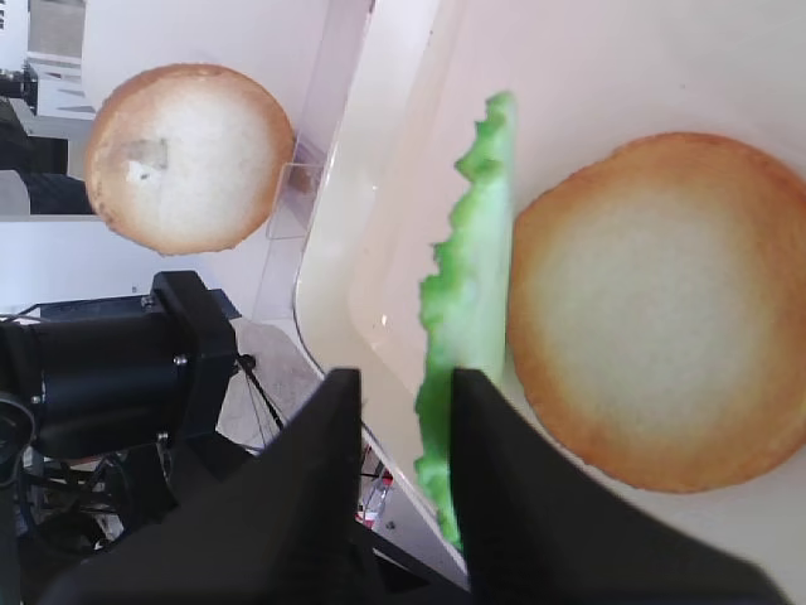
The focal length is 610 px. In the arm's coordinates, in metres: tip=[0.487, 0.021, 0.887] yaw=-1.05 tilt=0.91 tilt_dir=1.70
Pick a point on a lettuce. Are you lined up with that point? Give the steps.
Lettuce: pixel (472, 290)
Spot straight below the gripper: (621, 360)
Gap right in the image ≈ 0.006 m (as if seen from straight overhead; perspective puts the point's pixel left of the landing spot)
Gap up in the image ≈ 0.023 m
Image right, in the arm's axes = (cos(yaw), sin(yaw)) = (cos(-1.05), sin(-1.05)) = (0.498, -0.867)
Image up, in the arm's axes = (-sin(yaw), cos(yaw)) = (0.867, 0.498)
Move = gap right * image right + gap up * image up = 0.006 * (0.498, -0.867) + 0.023 * (0.867, 0.498) = (0.023, 0.006) m
Goal = tip + move = (0.487, 0.021) + (0.023, 0.006) = (0.510, 0.027) m
Distance to move = sqrt(0.023^2 + 0.006^2) = 0.024 m
Lined up (within 0.02 m)? 0.024 >= 0.02, so no
